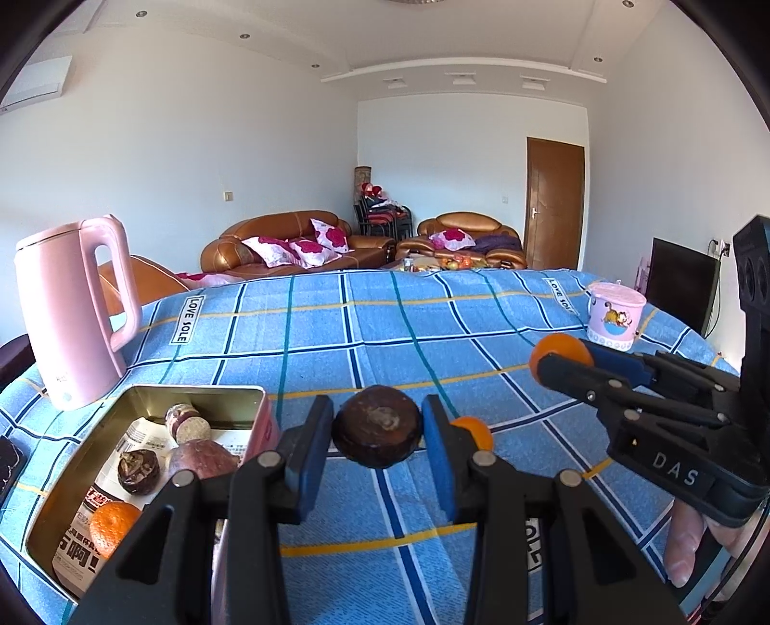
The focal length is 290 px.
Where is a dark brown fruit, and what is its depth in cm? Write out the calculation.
Location: (378, 426)
Opposite edges: (340, 408), (417, 445)
Span in the image = sqrt((417 - 340)^2 + (445 - 408)^2) = 85 px
Physical span: about 3.4 cm
Depth = focal length * physical span / span in the image = 290 * 3.4 / 85 = 11.6 cm
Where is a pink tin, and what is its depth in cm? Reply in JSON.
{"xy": [616, 306], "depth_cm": 31.8}
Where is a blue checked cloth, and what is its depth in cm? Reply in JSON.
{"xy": [375, 554], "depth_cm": 13.2}
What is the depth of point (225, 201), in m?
2.316
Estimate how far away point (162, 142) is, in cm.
152.4
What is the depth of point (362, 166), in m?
4.189
